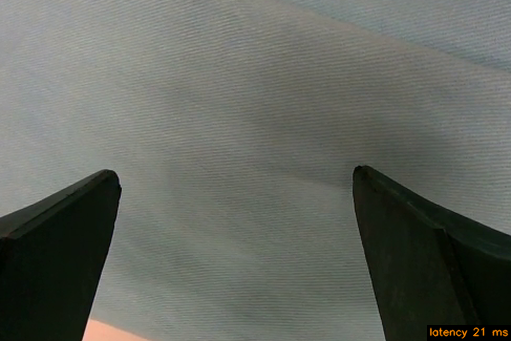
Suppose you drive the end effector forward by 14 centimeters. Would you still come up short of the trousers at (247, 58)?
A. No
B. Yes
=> A
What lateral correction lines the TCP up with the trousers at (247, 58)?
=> Right 0.5 centimeters.
